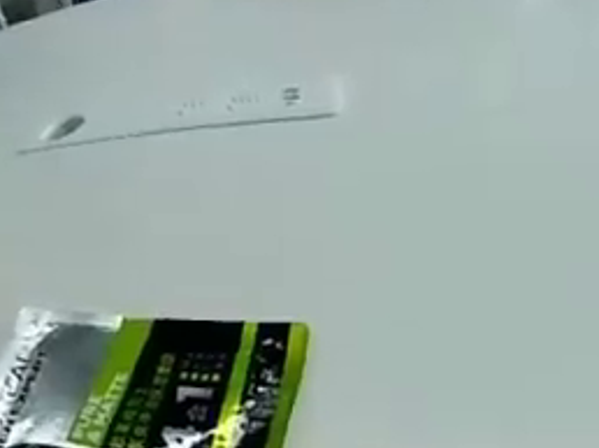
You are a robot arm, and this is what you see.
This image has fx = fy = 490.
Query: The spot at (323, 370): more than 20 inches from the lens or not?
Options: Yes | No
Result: No
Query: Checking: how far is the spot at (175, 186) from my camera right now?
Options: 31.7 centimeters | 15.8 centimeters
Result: 31.7 centimeters
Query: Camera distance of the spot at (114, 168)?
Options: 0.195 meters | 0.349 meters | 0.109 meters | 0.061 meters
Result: 0.349 meters
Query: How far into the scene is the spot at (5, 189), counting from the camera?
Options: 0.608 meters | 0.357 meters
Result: 0.357 meters
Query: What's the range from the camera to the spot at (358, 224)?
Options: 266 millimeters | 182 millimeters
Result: 266 millimeters
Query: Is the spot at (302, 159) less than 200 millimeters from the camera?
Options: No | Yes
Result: No
